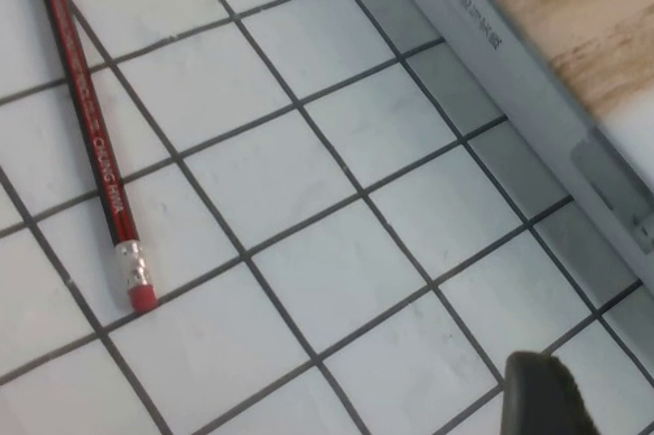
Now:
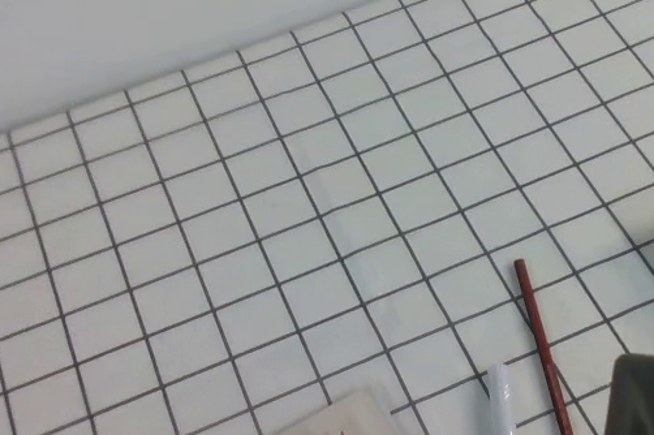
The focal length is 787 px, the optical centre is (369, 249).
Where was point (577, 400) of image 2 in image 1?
[116, 63]
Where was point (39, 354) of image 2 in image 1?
out of view
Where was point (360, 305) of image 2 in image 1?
out of view
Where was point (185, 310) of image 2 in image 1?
out of view
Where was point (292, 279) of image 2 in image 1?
out of view
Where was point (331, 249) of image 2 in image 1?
out of view
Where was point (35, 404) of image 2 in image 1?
out of view
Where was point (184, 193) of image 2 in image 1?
out of view
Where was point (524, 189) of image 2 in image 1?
out of view
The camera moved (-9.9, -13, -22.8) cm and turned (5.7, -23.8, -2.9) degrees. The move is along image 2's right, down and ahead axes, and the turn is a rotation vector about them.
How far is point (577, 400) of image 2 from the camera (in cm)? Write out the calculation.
In image 1: (116, 63)
Lens distortion: small
With the camera's turn undone = (116, 63) rotated by (-5.7, 23.8, 2.9) degrees = (460, 147)
Parallax in y = 147 - 400 = -253 px
Pixels from centre = 147 - 249 = -102 px
Depth = (focal length × move down - pixels from centre × move ahead) / parallax = (787 × (-13) - (-102) × (-22.8)) / (-253) = (-10231 - 2325.6) / (-253) = -12556.6 / (-253) = 49.6 cm
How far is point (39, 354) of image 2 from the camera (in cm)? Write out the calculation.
In image 1: out of view, so can't triangulate
Depth by eye ≈ 53.4 cm
